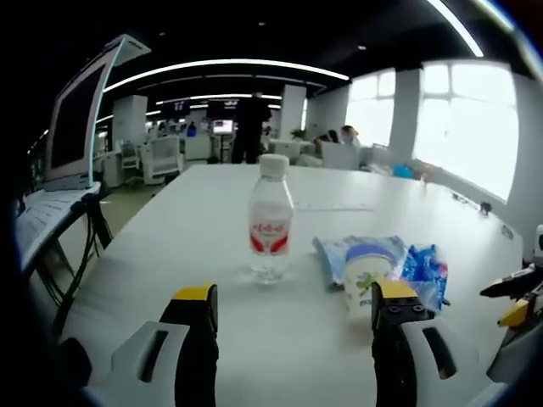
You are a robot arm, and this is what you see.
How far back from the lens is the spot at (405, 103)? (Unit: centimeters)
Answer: 219.4 centimeters
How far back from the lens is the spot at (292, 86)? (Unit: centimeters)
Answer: 478.0 centimeters
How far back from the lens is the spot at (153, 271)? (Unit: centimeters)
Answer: 22.2 centimeters
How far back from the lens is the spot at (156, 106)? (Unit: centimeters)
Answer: 360.6 centimeters
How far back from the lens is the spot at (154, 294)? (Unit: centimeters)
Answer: 18.4 centimeters
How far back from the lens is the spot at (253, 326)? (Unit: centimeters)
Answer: 18.0 centimeters
